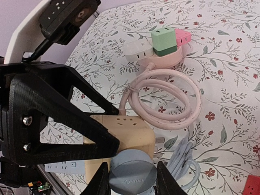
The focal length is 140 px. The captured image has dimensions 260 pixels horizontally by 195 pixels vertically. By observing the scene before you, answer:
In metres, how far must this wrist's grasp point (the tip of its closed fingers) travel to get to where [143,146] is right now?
0.019

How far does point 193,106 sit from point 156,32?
0.480 feet

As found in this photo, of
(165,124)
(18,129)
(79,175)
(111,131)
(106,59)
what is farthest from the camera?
(106,59)

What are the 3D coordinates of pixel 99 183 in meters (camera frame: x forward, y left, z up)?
(0.064, 0.017, -0.047)

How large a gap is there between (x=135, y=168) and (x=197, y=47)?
0.296 metres

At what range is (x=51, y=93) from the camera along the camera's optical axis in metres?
0.074

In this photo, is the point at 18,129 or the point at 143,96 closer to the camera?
the point at 18,129

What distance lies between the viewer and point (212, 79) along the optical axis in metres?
0.236

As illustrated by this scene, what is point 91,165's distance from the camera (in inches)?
3.90

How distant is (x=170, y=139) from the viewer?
0.231 metres

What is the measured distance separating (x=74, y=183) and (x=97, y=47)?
44.0cm

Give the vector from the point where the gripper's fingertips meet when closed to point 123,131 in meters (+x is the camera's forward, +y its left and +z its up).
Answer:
(0.010, 0.007, 0.027)

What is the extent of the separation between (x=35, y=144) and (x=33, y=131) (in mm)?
14

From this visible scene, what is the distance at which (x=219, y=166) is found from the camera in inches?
6.69

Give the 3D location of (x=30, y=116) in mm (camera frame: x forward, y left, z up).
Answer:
(68, 61, -12)

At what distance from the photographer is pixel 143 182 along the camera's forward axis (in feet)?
0.265

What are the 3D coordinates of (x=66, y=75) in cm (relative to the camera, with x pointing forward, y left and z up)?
(14.0, 7.0, 2.3)

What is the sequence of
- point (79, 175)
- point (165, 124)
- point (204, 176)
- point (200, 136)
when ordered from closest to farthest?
point (165, 124)
point (204, 176)
point (200, 136)
point (79, 175)

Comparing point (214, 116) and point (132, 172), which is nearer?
point (132, 172)

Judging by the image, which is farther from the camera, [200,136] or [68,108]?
[200,136]

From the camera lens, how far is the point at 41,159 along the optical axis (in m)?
0.076

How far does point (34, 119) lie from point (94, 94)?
77 millimetres

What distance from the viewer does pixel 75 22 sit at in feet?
0.324

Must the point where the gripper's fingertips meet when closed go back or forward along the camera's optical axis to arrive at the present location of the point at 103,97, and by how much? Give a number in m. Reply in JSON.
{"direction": "forward", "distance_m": 0.057}

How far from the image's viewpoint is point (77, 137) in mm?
334

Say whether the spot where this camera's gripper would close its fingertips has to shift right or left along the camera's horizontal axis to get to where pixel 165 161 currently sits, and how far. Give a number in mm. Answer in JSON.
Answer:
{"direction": "right", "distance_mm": 59}

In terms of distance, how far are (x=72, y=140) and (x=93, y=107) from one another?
0.353ft
